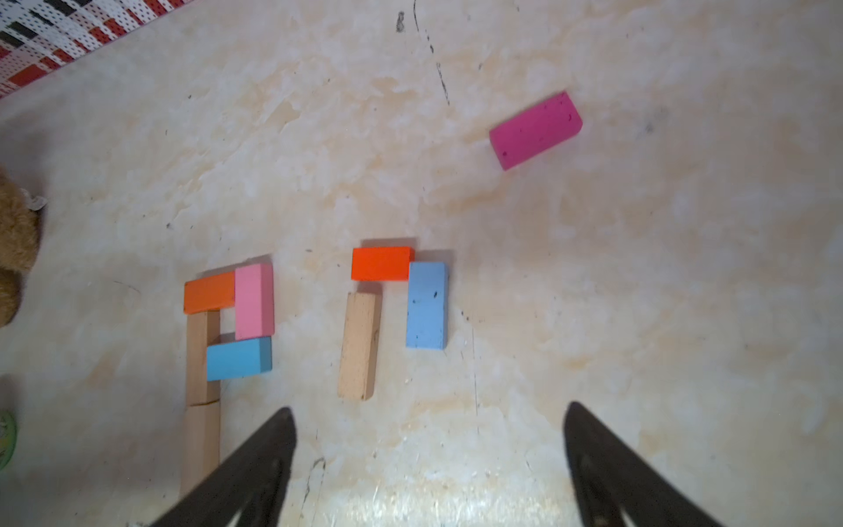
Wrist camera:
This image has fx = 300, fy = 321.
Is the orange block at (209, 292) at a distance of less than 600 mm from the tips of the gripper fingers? Yes
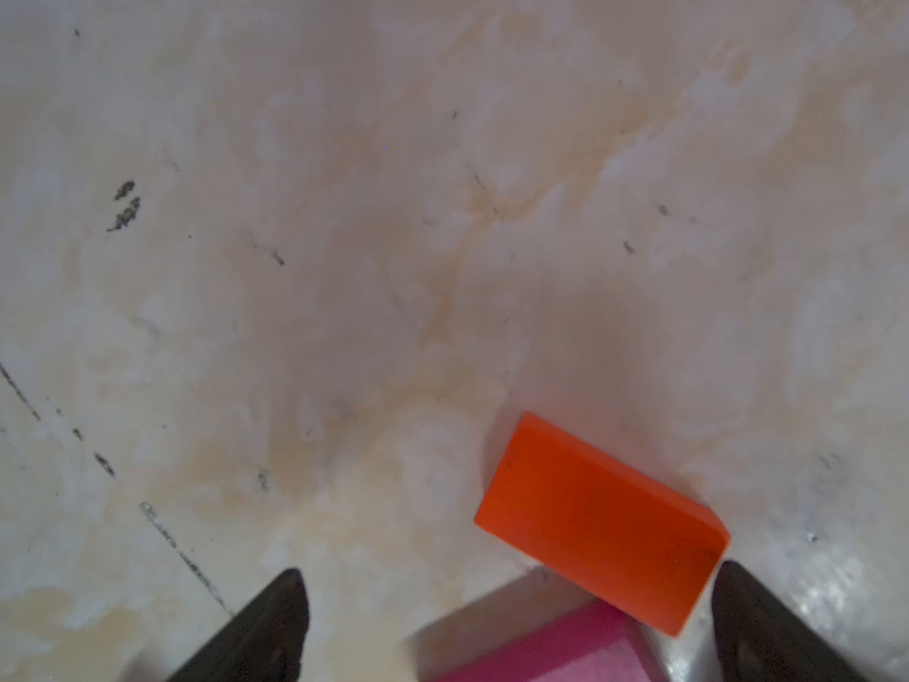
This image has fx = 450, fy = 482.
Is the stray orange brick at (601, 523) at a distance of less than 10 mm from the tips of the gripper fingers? No
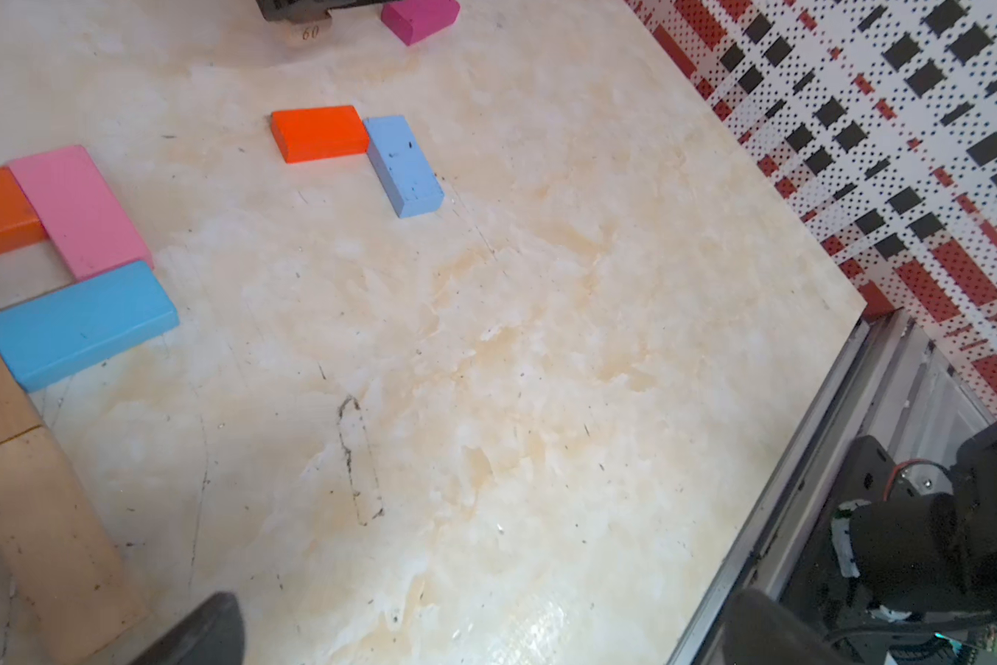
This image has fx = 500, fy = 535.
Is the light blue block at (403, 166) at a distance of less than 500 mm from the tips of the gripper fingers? Yes
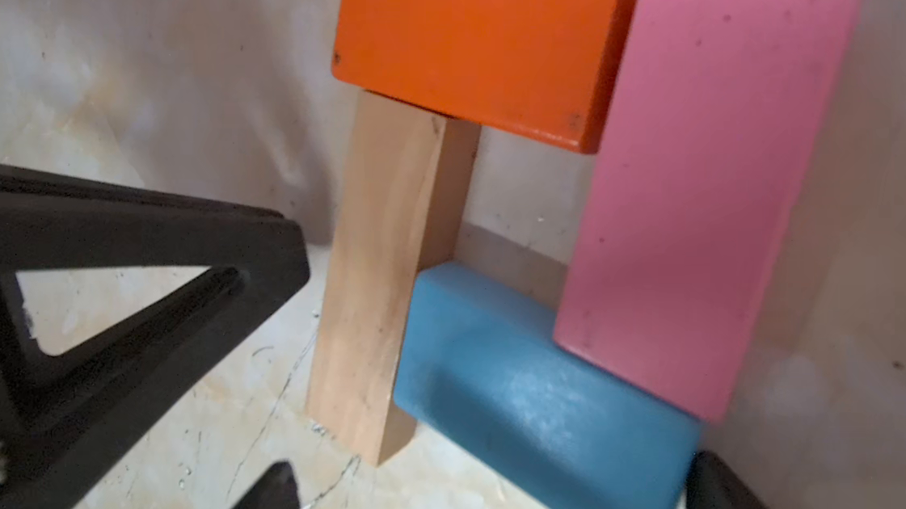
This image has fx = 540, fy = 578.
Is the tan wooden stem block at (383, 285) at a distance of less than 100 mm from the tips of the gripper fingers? Yes
